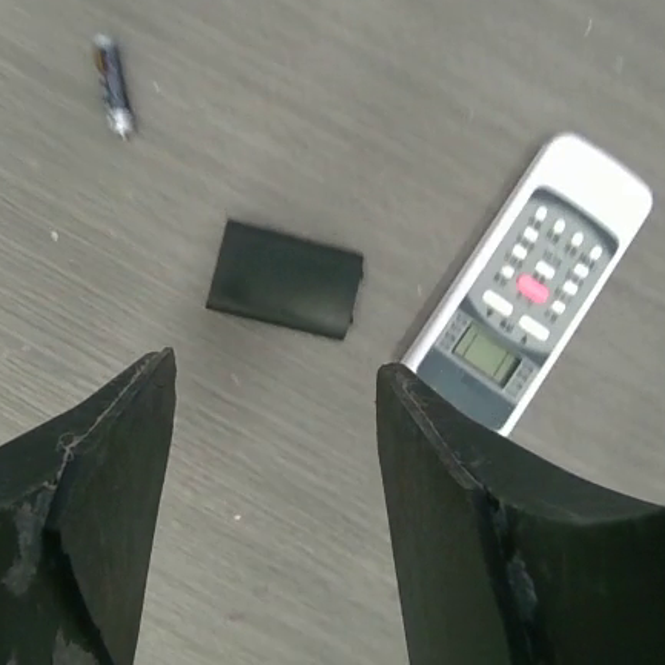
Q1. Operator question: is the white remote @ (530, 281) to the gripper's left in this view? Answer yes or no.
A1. no

